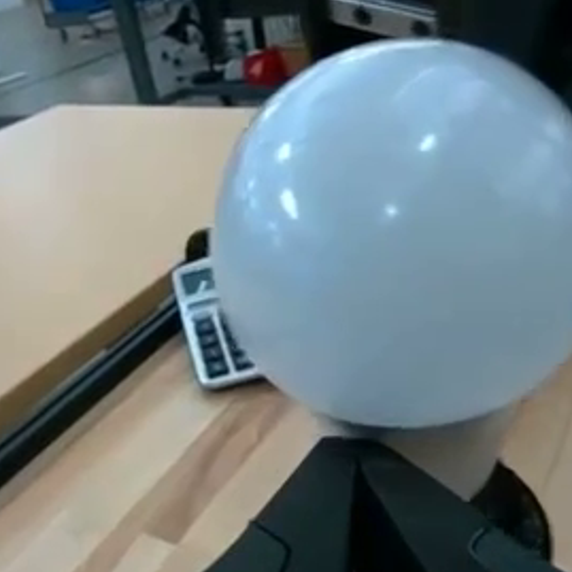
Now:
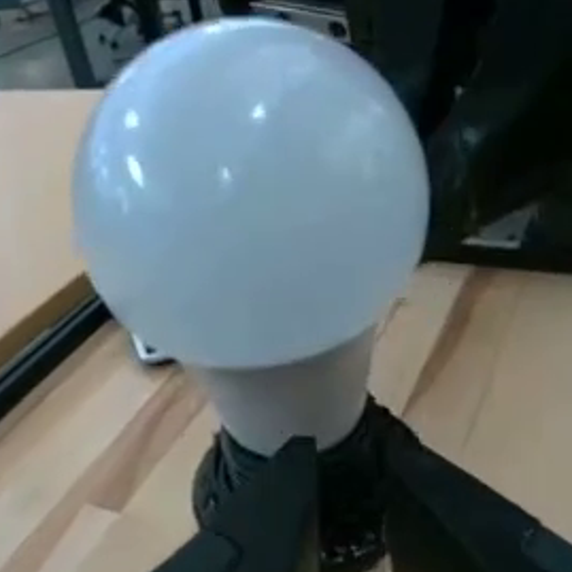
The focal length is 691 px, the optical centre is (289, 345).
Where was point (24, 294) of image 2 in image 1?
[85, 309]
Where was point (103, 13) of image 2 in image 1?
[168, 31]
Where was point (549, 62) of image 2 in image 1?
moved
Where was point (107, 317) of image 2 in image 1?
[167, 338]
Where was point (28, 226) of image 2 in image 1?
[91, 240]
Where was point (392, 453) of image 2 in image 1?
on the gripper
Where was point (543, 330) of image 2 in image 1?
out of view
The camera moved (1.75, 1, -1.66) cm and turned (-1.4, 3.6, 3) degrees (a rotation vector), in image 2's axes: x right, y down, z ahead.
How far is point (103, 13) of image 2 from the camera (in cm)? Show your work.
Match in image 1: (168, 31)
Lens distortion: small
With the camera's turn undone = (168, 31) rotated by (1.4, -3.6, -3) degrees = (104, 14)
Parallax in x = 104 - 103 = 1 px, too small to triangulate
Estimated depth ≈ 321.0 cm
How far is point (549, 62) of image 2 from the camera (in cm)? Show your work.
Match in image 1: it moved, so can't triangulate
Estimated depth ≈ 16.0 cm
